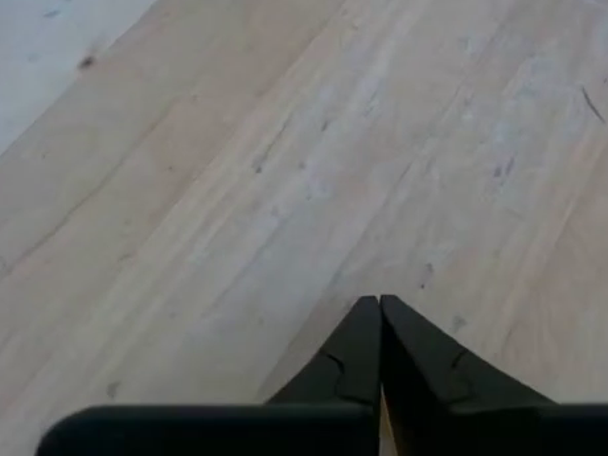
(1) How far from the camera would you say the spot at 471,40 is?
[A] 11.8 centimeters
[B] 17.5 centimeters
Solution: [A]
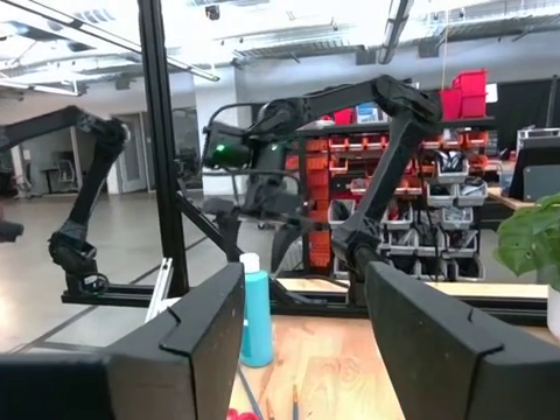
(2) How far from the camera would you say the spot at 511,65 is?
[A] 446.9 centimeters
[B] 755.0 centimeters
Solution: [A]
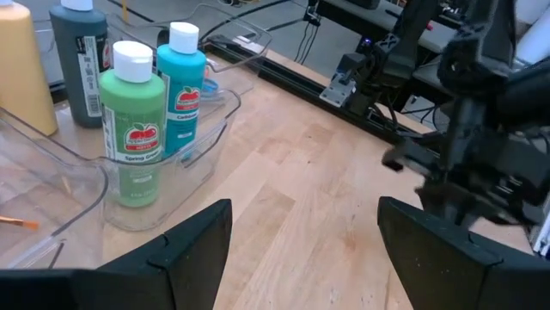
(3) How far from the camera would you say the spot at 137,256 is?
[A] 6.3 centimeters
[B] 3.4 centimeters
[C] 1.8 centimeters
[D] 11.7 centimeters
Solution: [A]
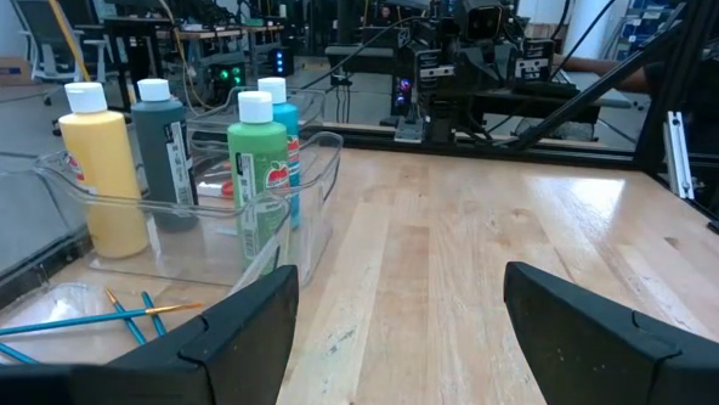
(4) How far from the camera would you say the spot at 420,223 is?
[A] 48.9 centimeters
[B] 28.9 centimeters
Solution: [A]
